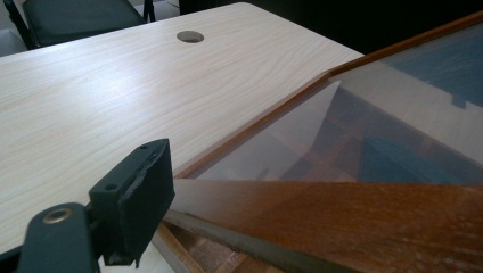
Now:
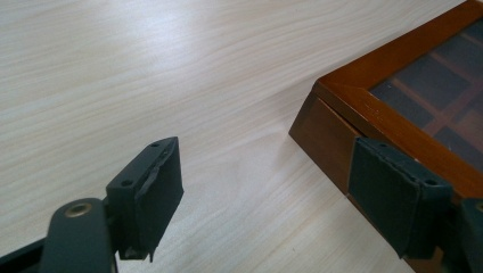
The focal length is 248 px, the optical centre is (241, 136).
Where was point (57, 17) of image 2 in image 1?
out of view
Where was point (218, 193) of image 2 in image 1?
out of view
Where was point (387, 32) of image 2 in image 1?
[271, 101]
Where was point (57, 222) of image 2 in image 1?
on the gripper
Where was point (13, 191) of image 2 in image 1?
out of view
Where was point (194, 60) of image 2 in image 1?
[61, 172]
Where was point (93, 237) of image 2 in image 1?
on the gripper
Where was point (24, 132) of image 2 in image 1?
out of view
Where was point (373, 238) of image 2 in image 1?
out of view
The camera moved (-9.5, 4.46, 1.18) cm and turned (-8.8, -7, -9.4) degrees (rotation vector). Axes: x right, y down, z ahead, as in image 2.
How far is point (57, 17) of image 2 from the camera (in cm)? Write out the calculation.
In image 1: out of view, so can't triangulate
Depth ≈ 24.5 cm
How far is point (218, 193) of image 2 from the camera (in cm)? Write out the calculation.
In image 1: out of view, so can't triangulate
Depth ≈ 17.0 cm
